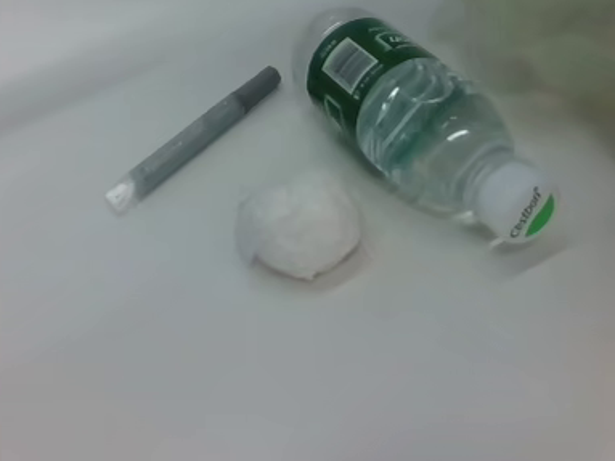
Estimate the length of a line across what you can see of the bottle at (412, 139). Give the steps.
Real size ≈ 5.9 cm
Edge pixels: (381, 171), (470, 83)
Apparent size = √((470 − 381)² + (171 − 83)²) = 125 px
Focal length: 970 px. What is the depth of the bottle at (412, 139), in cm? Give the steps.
Distance = focal length × real size / apparent size = 970 × 5.9 / 125 = 45.8 cm
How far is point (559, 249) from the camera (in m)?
0.424
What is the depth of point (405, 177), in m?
0.454
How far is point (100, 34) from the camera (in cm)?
67.3
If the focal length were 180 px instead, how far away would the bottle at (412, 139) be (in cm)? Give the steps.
Distance = focal length × real size / apparent size = 180 × 5.9 / 125 = 8.5 cm
